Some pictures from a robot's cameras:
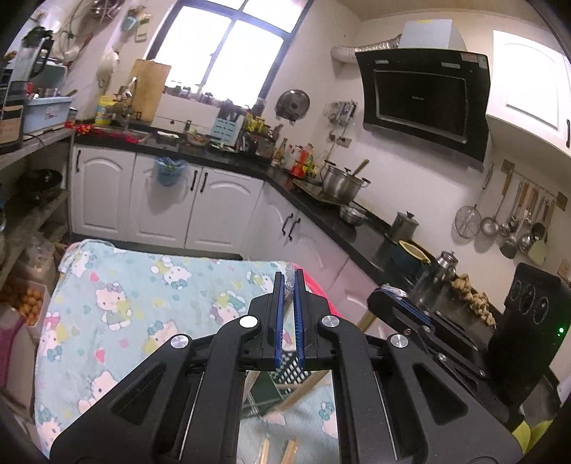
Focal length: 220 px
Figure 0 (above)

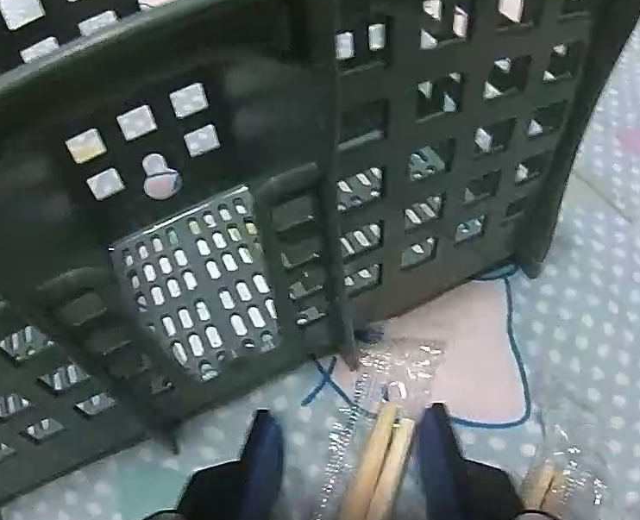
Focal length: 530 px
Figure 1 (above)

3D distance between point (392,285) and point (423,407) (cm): 2.9
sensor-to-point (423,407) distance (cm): 11.9
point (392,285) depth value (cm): 12.0
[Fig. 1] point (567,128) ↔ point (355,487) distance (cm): 8.9
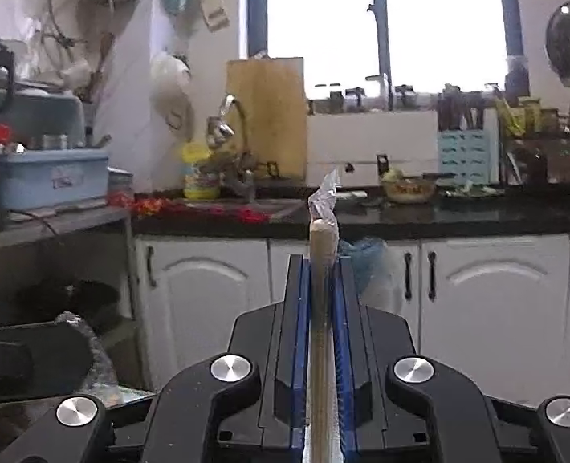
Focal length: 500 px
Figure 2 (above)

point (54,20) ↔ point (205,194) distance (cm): 86.5
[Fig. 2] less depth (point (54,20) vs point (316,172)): point (54,20)
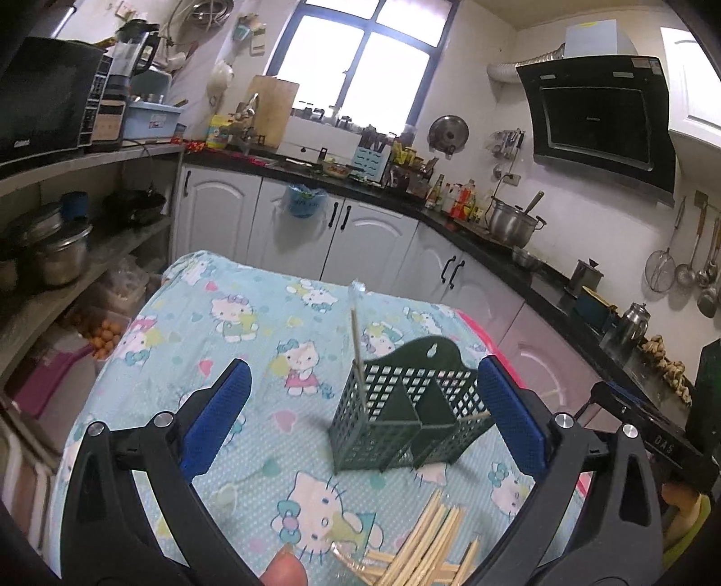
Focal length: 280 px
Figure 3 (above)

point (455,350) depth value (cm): 30.7
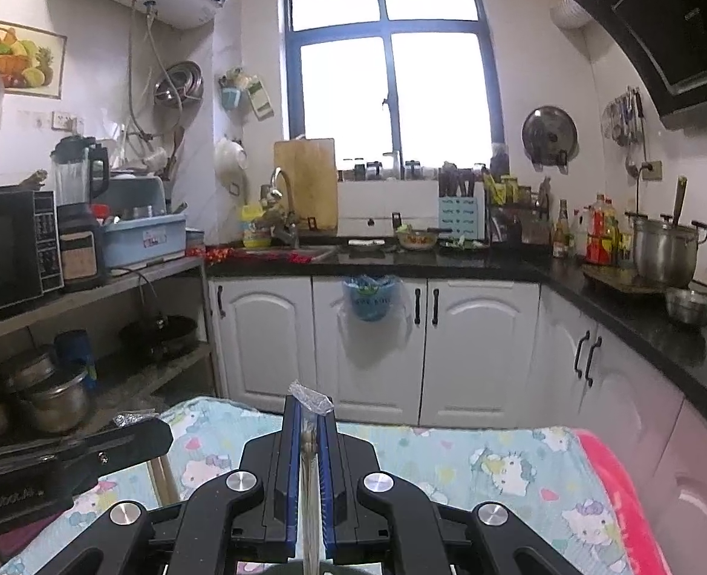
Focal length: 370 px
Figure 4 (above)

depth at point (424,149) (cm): 178.8
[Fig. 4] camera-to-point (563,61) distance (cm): 143.6
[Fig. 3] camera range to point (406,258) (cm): 148.6
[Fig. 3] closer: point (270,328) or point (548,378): point (270,328)
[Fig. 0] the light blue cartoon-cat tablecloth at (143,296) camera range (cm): 41.4
